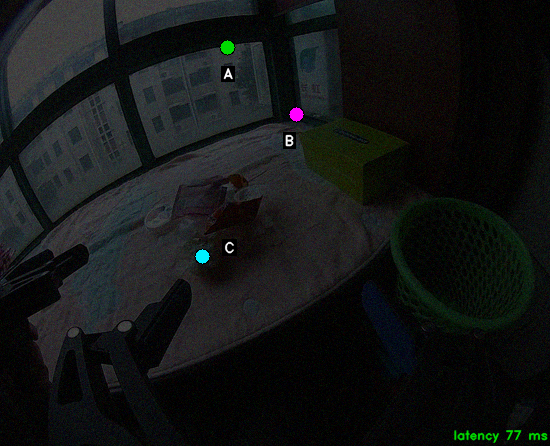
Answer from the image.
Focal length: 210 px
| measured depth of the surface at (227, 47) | 61.5 cm |
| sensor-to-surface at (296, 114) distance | 88.9 cm |
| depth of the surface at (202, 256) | 27.9 cm |
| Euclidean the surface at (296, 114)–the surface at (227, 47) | 44.1 cm |
